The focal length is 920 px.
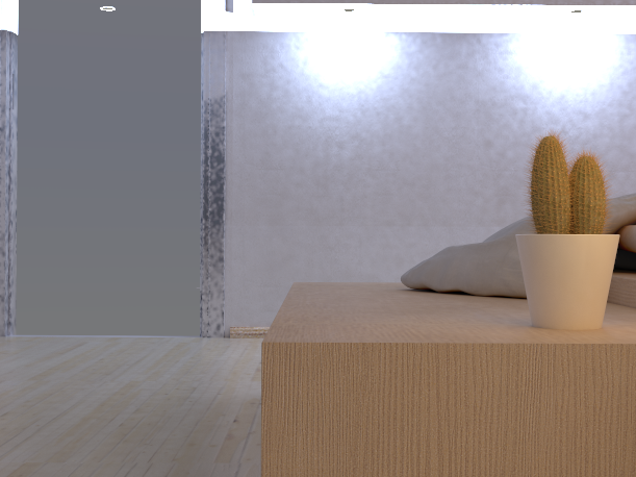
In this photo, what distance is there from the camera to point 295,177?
395 centimetres

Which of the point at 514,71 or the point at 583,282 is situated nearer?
the point at 583,282

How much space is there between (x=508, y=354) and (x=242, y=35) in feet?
10.0

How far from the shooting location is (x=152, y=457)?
1.80 meters

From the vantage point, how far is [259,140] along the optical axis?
3.94m

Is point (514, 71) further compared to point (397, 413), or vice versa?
point (514, 71)

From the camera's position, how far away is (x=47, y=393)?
254cm

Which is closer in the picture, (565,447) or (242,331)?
(565,447)

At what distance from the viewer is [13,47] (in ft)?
13.1

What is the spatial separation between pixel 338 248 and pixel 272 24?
3.28 ft

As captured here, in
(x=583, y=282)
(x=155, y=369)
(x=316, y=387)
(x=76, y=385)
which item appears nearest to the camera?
(x=316, y=387)

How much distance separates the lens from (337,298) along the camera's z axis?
75.2 inches

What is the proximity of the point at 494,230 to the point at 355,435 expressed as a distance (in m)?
2.94

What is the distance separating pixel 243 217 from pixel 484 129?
1098mm

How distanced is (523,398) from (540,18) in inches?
124

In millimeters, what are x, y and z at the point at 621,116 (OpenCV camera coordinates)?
(1301, -524, 3946)

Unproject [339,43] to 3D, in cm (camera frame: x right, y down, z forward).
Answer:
(9, -83, 394)

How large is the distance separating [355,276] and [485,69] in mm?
1046

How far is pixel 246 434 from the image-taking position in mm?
2015

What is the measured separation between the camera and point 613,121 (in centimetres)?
394

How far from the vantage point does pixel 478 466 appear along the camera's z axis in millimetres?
1104

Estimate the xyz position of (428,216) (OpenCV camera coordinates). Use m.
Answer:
(0.47, -0.10, 3.95)

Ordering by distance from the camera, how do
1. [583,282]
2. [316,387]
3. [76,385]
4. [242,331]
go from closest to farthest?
[316,387] < [583,282] < [76,385] < [242,331]
